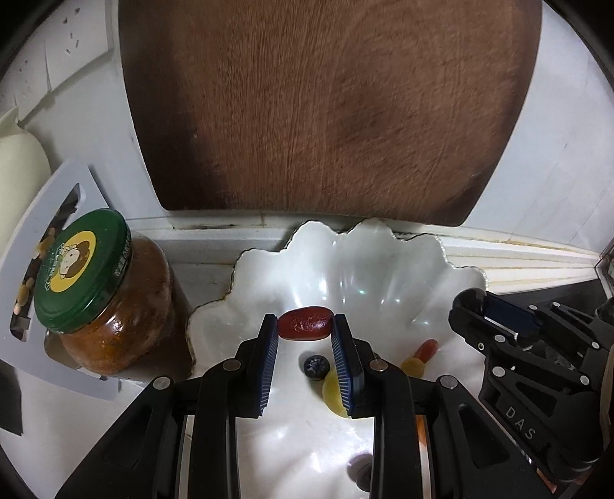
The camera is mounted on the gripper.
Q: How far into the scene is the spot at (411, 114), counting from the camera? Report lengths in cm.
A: 11.2 cm
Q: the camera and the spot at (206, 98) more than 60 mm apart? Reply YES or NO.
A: YES
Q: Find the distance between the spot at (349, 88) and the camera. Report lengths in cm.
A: 10.4 cm
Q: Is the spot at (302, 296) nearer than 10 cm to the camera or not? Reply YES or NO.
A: NO
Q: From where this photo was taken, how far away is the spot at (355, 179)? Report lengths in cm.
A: 15.4 cm
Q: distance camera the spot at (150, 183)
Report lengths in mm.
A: 182 mm
